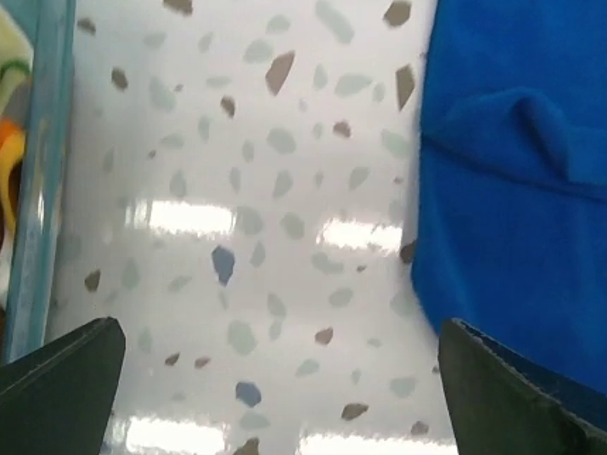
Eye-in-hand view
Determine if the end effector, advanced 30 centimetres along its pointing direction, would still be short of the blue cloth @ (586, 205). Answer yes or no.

no

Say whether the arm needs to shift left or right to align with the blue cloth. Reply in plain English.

For alignment with the blue cloth, the direction of travel is right.

